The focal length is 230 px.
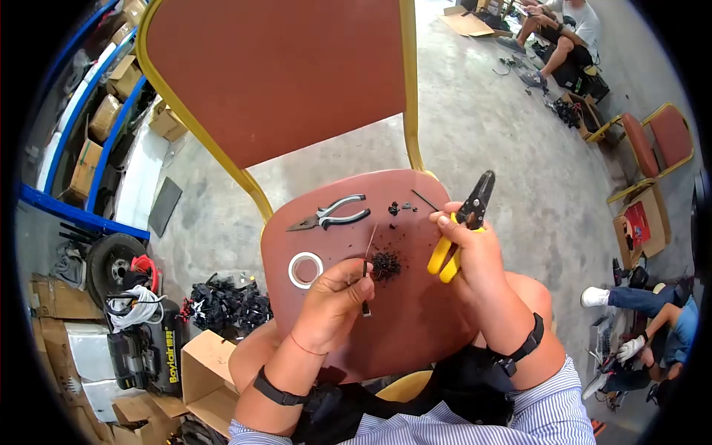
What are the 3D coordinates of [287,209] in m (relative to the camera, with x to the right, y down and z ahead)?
(-0.147, -0.033, 0.431)

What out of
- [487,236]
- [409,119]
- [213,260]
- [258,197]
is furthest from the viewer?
[213,260]

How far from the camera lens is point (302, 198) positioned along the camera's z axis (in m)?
0.43

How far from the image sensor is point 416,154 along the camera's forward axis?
1.570 ft

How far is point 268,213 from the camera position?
19.55 inches

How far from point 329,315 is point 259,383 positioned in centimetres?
15.7

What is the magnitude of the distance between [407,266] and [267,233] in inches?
10.99

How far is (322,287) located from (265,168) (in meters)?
0.84

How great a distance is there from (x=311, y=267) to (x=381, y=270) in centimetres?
12.6

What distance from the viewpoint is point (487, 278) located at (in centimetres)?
23.6

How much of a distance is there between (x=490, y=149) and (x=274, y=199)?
98.9cm

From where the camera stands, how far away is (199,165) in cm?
104.0

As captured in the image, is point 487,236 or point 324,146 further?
point 324,146

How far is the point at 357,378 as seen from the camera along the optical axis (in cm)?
35.4

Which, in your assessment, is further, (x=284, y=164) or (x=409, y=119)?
(x=284, y=164)

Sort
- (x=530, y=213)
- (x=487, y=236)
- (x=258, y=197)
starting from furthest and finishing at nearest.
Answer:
(x=530, y=213), (x=258, y=197), (x=487, y=236)

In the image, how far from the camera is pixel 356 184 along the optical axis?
1.402 feet

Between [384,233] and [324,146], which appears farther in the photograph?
[324,146]

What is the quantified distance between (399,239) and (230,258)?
0.84 metres

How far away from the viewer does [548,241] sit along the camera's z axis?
2.541ft

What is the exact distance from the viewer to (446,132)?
931 mm

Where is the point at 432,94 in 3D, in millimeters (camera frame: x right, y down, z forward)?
(355, -665, 971)

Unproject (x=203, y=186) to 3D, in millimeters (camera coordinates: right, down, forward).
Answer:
(-859, -217, 1007)
